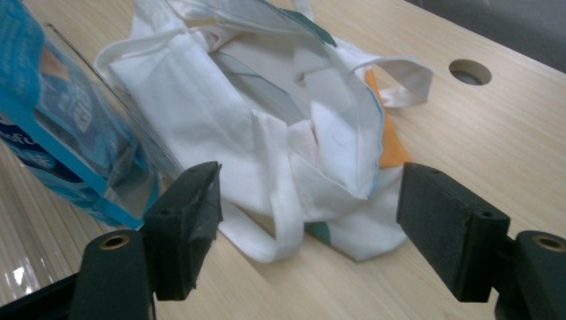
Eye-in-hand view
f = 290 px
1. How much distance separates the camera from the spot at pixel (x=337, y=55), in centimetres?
22.5 cm
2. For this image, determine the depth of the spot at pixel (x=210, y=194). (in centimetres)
8.6 cm
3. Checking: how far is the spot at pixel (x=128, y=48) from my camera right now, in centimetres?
31.2 cm
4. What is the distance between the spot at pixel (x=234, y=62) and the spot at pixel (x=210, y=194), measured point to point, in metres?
0.286 m
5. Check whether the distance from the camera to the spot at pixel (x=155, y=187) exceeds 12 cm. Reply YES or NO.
YES
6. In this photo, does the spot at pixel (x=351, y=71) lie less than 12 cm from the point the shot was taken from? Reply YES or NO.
NO
